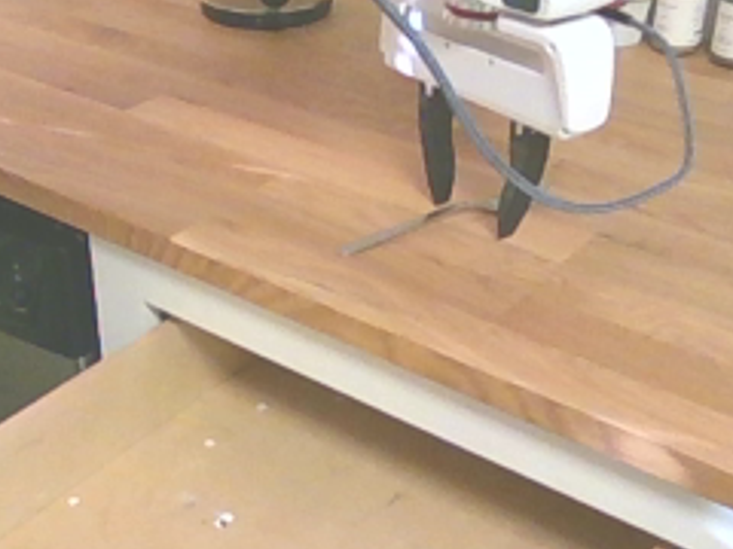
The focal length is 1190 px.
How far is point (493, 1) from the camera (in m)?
0.762
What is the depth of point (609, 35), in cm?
75.5
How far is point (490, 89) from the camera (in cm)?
81.5
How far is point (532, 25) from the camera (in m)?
0.751
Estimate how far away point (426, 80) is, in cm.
88.3
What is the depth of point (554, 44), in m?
0.742
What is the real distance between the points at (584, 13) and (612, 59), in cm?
3.7
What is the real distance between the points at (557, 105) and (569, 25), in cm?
5.0
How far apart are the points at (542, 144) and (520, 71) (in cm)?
5.8
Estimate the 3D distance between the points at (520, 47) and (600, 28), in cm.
5.3
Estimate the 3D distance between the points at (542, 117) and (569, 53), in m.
0.053
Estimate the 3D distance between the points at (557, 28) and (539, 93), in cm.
4.9
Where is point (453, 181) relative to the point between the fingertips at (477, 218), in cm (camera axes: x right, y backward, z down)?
-1.5, -2.3, -3.0
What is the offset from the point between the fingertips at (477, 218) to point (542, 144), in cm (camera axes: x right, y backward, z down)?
2.9, 8.1, -4.5
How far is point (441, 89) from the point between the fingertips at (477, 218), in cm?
10.0
